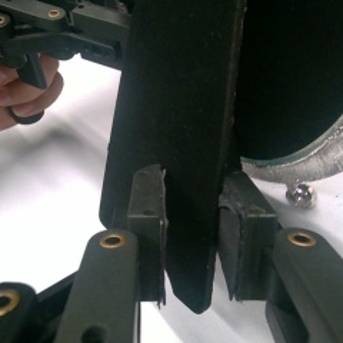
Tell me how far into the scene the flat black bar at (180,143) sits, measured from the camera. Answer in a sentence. The flat black bar at (180,143) sits about 9.0 cm away.
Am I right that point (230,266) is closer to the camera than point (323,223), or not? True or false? True.
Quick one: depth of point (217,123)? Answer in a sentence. That's 7.9 cm.
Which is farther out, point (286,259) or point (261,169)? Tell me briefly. point (261,169)
